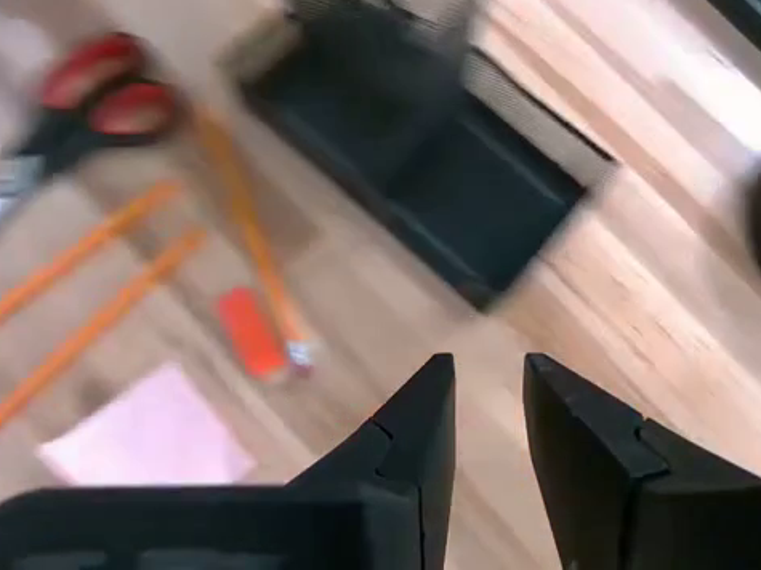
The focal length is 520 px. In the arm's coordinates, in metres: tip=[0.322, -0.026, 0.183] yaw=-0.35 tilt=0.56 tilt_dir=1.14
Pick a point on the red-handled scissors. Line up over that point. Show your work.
Red-handled scissors: at (108, 108)
Where the gripper would land: (447, 382)
Gap right in the picture: about -0.202 m
Gap up in the picture: about 0.158 m
Picture right, in the arm's axes = (cos(yaw), sin(yaw)) = (cos(-0.35), sin(-0.35)) = (0.939, -0.343)
Picture up, in the arm's axes = (-sin(yaw), cos(yaw)) = (0.343, 0.939)
Move = gap right * picture right + gap up * picture up = -0.202 * (0.939, -0.343) + 0.158 * (0.343, 0.939) = (-0.135, 0.218) m
Target = tip + move = (0.322, -0.026) + (-0.135, 0.218) = (0.187, 0.192) m
Length of the move = sqrt((-0.135)^2 + 0.218^2) = 0.256 m
Lined up before moving (within 0.02 m)? 0.256 >= 0.02, so no
